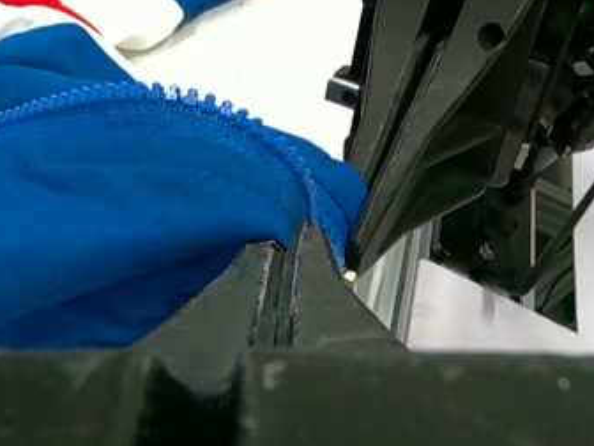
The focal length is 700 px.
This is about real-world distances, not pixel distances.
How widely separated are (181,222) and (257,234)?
14mm

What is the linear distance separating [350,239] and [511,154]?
0.08 metres

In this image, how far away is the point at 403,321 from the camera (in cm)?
40.1

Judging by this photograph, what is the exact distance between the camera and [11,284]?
5.07 inches

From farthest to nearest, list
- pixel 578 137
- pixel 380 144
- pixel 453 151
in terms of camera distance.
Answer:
1. pixel 578 137
2. pixel 453 151
3. pixel 380 144

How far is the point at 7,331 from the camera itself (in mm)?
136

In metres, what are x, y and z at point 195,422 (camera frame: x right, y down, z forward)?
(-0.007, 0.013, 0.049)

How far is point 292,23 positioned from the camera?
53.4 centimetres

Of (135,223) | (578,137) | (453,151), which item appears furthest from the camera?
(578,137)

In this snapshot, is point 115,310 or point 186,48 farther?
point 186,48

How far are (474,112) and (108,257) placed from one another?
5.67 inches

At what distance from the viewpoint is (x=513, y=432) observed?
0.110 feet

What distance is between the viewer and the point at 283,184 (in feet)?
0.45

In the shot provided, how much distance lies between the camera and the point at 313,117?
0.48m

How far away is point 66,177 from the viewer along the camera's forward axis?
133 millimetres

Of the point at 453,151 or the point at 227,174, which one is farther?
the point at 453,151

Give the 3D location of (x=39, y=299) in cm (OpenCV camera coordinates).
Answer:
(-4.7, 1.4, 13.0)

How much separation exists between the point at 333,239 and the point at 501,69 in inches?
3.54

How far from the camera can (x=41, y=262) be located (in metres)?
0.13

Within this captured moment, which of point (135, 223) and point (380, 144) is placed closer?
point (135, 223)

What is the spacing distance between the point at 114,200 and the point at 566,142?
34.7cm

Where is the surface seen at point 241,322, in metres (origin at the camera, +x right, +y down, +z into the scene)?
(-0.007, 0.013, 0.093)
